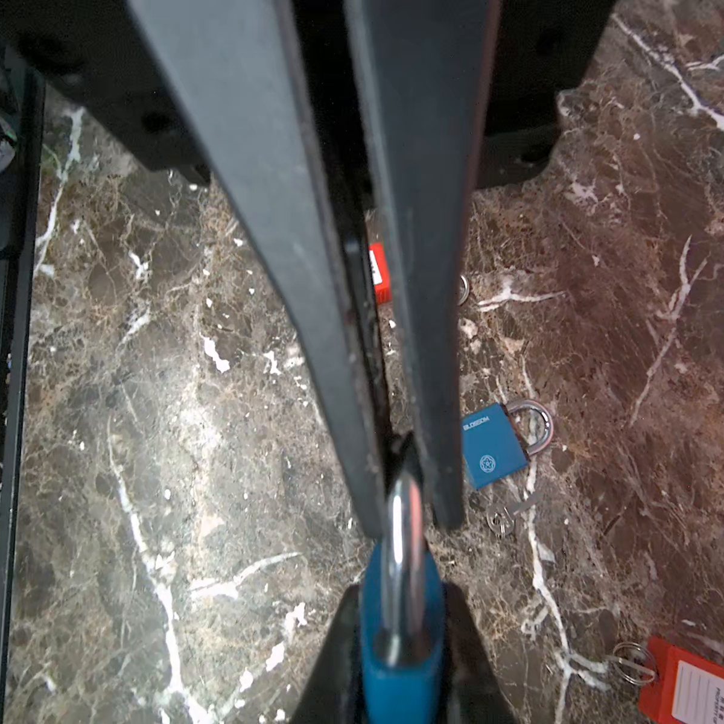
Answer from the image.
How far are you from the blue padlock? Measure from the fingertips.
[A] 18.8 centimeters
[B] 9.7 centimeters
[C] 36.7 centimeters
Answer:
A
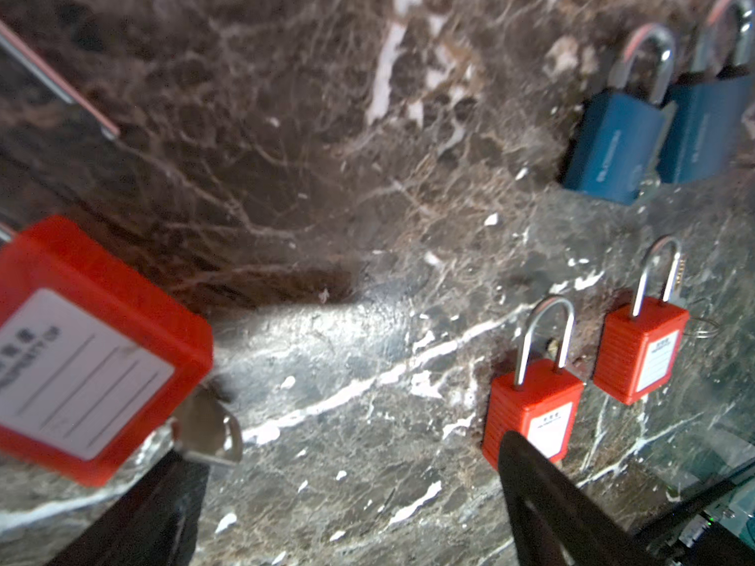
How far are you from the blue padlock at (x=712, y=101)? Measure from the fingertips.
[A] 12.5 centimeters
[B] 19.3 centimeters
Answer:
B
